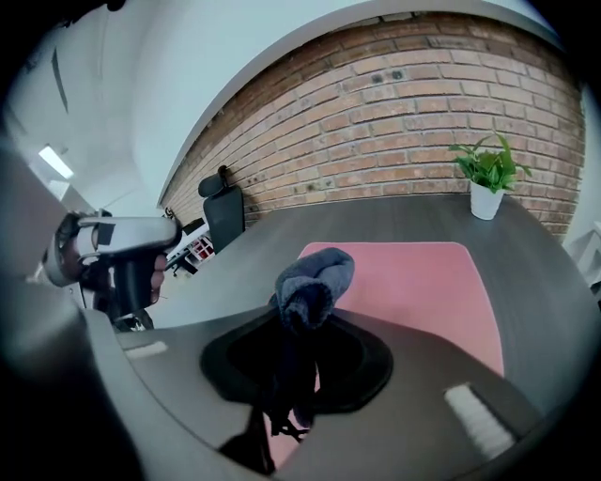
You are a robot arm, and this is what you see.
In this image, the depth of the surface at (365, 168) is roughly 50.4 centimeters.
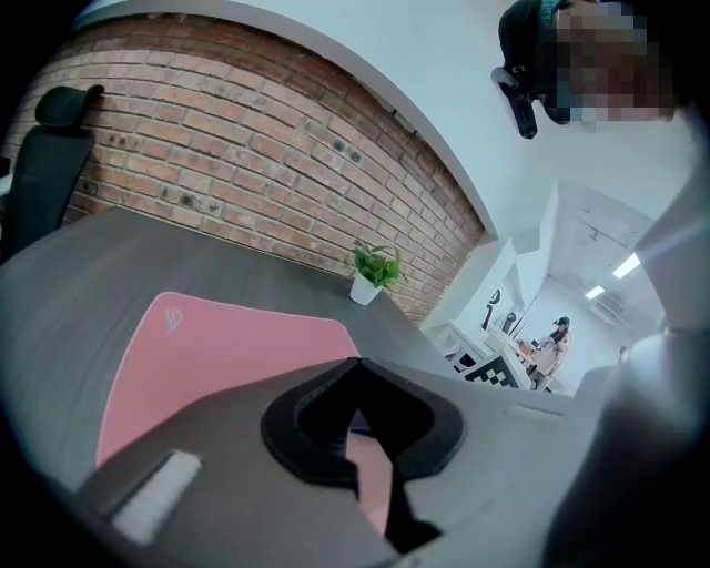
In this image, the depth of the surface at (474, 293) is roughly 102.2 centimeters.
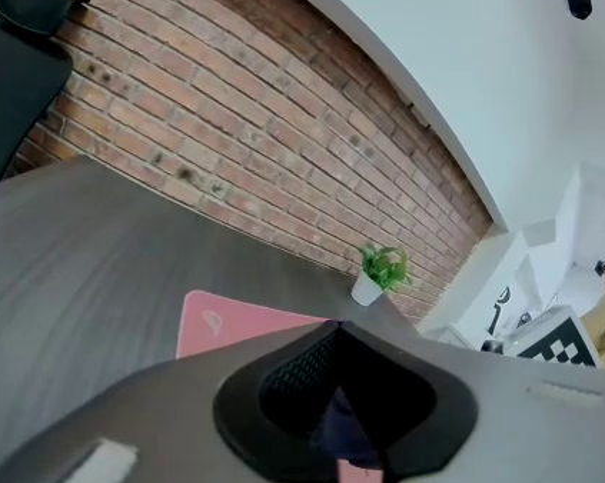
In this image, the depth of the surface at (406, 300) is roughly 111.6 centimeters.
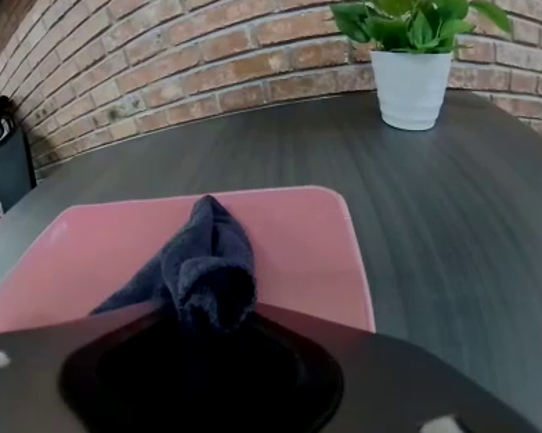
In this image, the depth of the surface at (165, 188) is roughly 23.8 centimeters.
